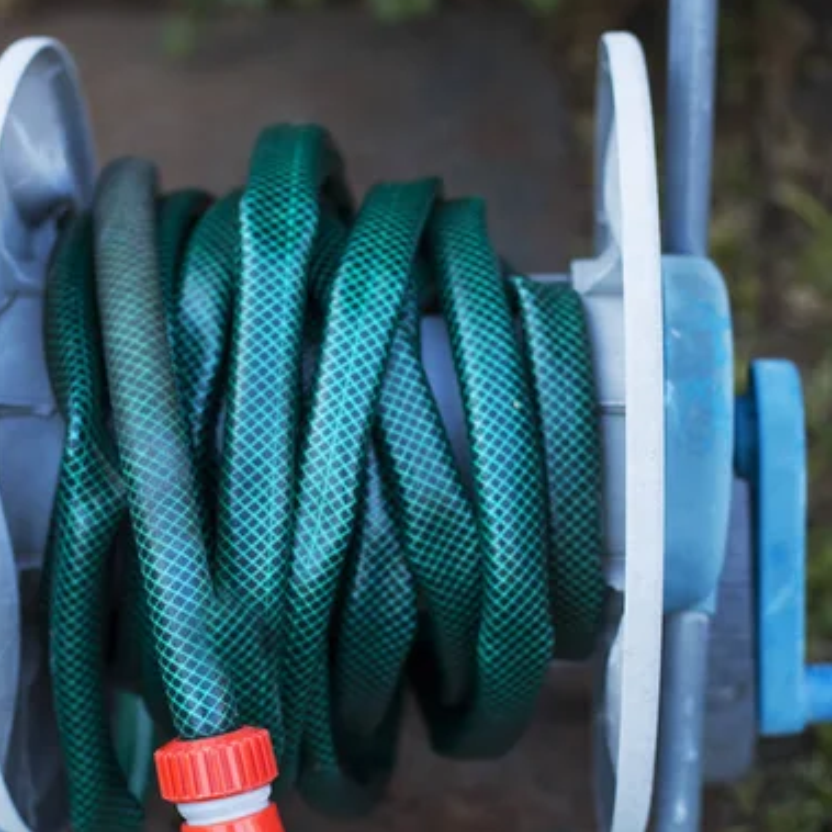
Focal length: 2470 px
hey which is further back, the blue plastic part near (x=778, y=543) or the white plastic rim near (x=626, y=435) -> The blue plastic part
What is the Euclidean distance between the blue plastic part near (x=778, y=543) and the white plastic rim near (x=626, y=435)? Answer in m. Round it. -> 0.13 meters
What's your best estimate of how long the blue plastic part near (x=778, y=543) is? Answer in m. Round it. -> 0.12 meters
